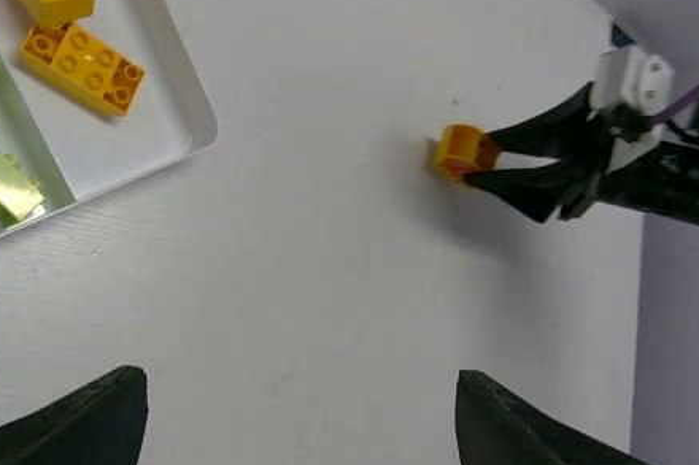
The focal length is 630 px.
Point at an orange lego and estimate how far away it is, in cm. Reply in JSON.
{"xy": [65, 56], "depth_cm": 34.1}
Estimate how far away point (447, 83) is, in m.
0.573
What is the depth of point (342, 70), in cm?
49.4
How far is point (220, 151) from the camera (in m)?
0.427
